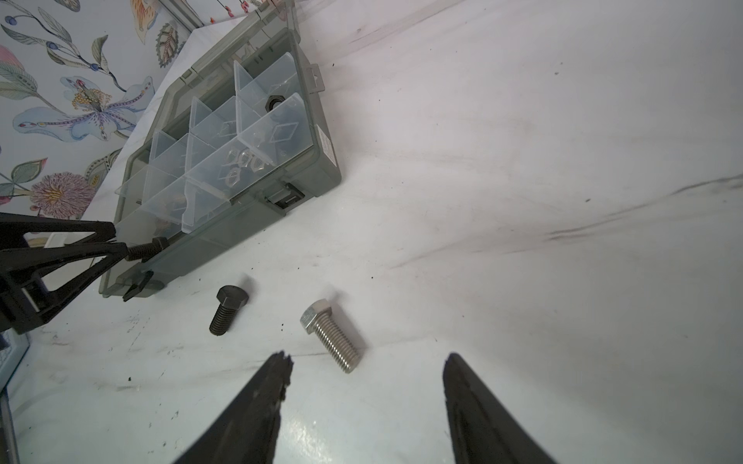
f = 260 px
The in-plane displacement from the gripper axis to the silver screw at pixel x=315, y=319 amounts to 0.032 m to the left and 0.060 m down.
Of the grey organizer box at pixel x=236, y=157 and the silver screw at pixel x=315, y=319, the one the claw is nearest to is the silver screw.
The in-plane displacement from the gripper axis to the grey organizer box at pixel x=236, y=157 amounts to 0.123 m to the left and 0.021 m up.
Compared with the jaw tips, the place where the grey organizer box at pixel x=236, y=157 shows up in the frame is higher.
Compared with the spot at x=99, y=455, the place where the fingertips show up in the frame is higher.
